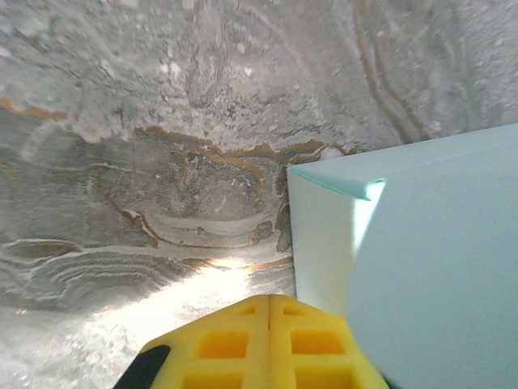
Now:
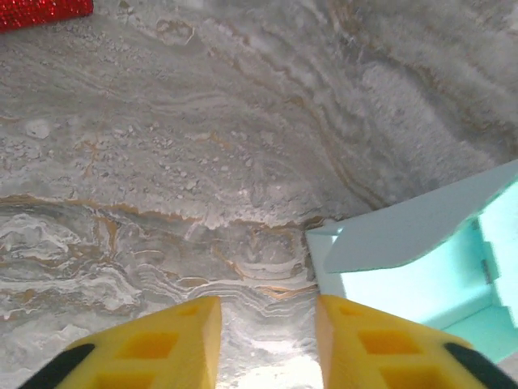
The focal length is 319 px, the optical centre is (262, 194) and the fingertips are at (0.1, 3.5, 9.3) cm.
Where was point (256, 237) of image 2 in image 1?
[190, 169]
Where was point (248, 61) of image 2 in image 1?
out of view
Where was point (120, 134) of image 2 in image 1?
out of view
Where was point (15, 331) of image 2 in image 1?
out of view
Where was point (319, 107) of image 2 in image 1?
out of view
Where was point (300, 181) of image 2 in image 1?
[294, 66]
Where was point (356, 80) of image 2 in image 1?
out of view
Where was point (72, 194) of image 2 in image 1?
out of view
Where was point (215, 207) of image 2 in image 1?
[102, 92]
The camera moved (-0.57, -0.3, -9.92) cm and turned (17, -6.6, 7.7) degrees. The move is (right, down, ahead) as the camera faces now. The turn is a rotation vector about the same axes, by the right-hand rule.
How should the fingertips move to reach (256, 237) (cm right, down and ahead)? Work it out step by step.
Match in image 1: (190, 169)
Lens distortion: small
Without the rotation = (190, 169) rotated by (-17, 6.6, -7.7) degrees = (230, 272)
Shift in y = 272 - 237 = 35 px
Pixels from centre = 272 - 194 = 78 px
Depth = (focal length * move down - pixels from centre * move ahead) / shift = (319 * (-0.3) - 78 * (-9.92)) / 35 = (-95.7 - (-773.76)) / 35 = 678.06 / 35 = 19.4 cm
Right of the camera = (x - centre x) * depth / focal length = (256 - 262) * 19.4 / 319 = -0.4 cm
Down from the camera = (y - centre y) * depth / focal length = (237 - 194) * 19.4 / 319 = 2.6 cm
From the fingertips = (right, down, depth) - fingertips = (-0.4, 2.6, 19.4) - (0.1, 3.5, 9.3) = (-0.5, -0.9, 10.1) cm
If I closed now, would that point be between the fingertips? no
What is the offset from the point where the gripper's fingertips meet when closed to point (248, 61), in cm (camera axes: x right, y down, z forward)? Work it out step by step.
Match in image 1: out of view, so can't triangulate
Estimated depth: about 20.4 cm
Right of the camera = (x - centre x) * depth / focal length = (248 - 262) * 20.4 / 319 = -0.9 cm
Down from the camera = (y - centre y) * depth / focal length = (61 - 194) * 20.4 / 319 = -8.5 cm
From the fingertips = (right, down, depth) - fingertips = (-0.9, -8.5, 20.4) - (0.1, 3.5, 9.3) = (-1.0, -12.0, 11.1) cm
If I closed now, would that point be between the fingertips? no
